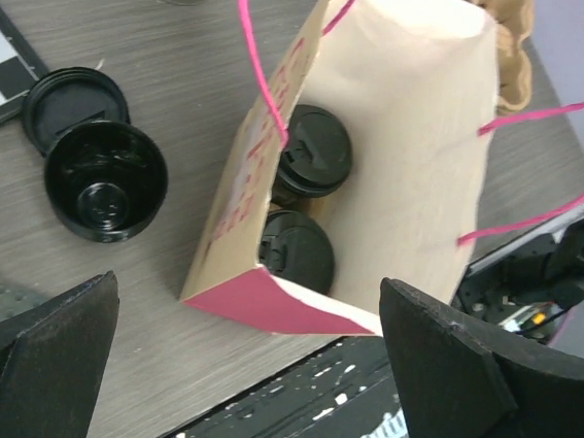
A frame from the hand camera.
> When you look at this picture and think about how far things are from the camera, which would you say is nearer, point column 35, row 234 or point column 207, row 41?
point column 35, row 234
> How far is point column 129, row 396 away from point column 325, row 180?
around 27.4 cm
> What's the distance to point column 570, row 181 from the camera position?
around 72.9 cm
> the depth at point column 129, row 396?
around 40.6 cm
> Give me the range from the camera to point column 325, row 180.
around 40.9 cm
